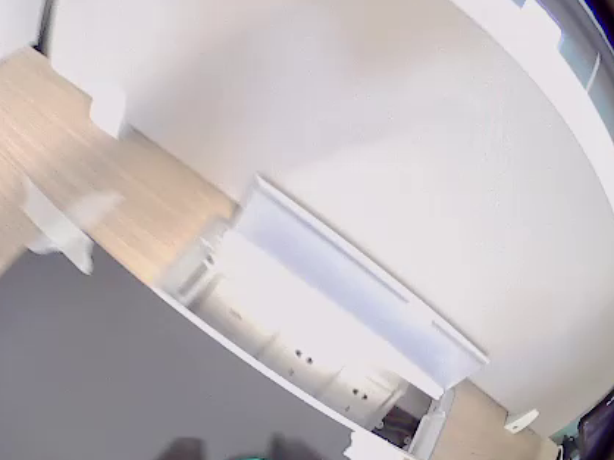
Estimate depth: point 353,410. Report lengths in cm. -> It's about 45 centimeters away.
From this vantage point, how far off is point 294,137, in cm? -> Depth: 33 centimeters.
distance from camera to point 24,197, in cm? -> 33 centimeters from the camera.
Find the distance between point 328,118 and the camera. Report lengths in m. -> Somewhere near 0.31 meters.
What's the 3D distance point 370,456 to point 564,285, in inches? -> Somewhere around 10 inches.
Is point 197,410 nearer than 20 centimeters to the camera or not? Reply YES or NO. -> NO.
